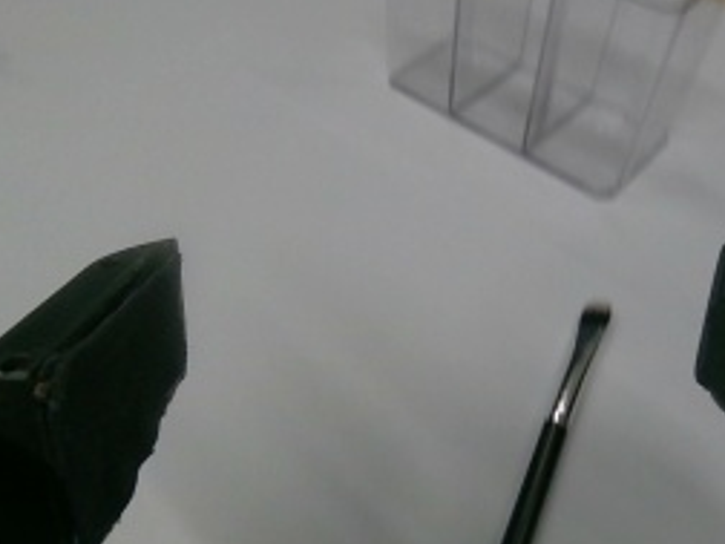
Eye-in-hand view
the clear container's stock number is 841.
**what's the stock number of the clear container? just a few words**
stock number 841

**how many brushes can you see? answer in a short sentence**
there is one brush.

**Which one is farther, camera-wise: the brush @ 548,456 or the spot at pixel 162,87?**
The spot at pixel 162,87.

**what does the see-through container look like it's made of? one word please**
plastic

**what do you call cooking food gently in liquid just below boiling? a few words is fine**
simmering

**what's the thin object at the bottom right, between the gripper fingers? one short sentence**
it's a small brush with a black handle.

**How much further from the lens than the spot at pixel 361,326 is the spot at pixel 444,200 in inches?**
Around 1.4 inches.

